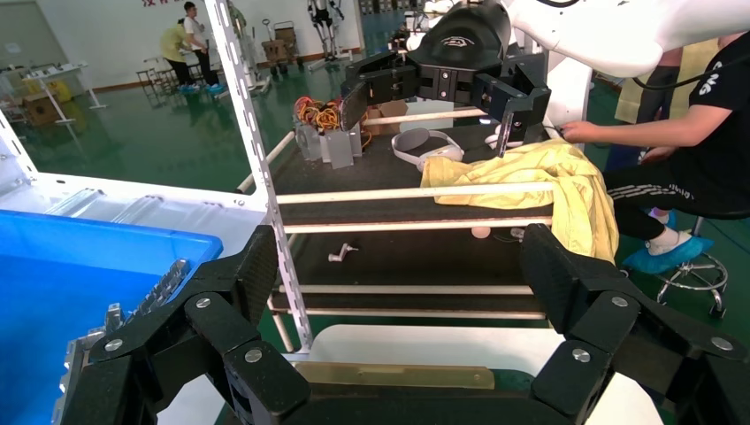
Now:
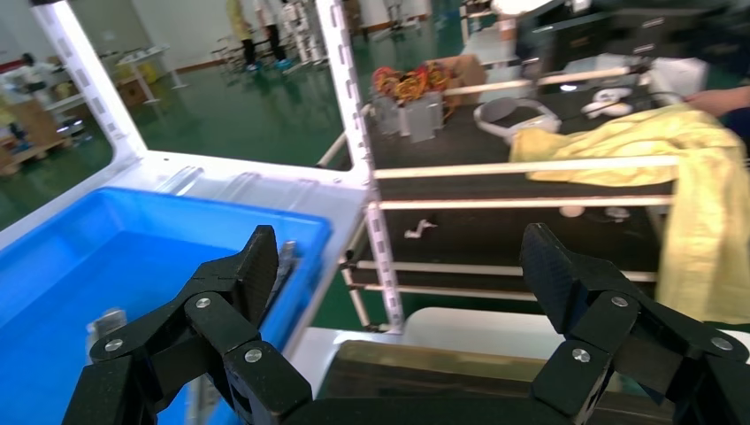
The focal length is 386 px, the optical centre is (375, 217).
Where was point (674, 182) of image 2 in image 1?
[552, 205]
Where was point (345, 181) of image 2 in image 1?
[247, 203]
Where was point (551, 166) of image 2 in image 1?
[452, 190]
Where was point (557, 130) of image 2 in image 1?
[460, 159]
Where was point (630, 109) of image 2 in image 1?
[522, 141]
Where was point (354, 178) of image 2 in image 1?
[256, 201]
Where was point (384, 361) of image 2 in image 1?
hidden
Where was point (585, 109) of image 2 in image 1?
[487, 140]
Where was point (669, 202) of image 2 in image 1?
[550, 222]
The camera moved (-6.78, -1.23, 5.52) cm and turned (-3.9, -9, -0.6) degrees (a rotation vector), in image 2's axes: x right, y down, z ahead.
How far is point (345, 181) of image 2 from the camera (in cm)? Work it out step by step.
Match in image 1: (247, 203)
Lens distortion: small
Corrected for the turn = (247, 203) rotated by (3.9, 9, 0.6) degrees = (311, 177)
Parallax in x = 311 - 345 = -34 px
Pixels from centre = 311 - 375 = -64 px
Depth = (focal length * move right - pixels from centre * move ahead) / parallax = (386 * (-6.78) - (-64) * 5.52) / (-34) = (-2617.08 - (-353.28)) / (-34) = -2263.8 / (-34) = 66.6 cm
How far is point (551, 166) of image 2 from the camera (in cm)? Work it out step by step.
Match in image 1: (452, 190)
Lens distortion: small
Corrected for the turn = (452, 190) rotated by (3.9, 9, 0.6) degrees = (519, 163)
Parallax in x = 519 - 551 = -32 px
Pixels from centre = 519 - 375 = 144 px
Depth = (focal length * move right - pixels from centre * move ahead) / parallax = (386 * (-6.78) - 144 * 5.52) / (-32) = (-2617.08 - 794.88) / (-32) = -3411.96 / (-32) = 106.6 cm
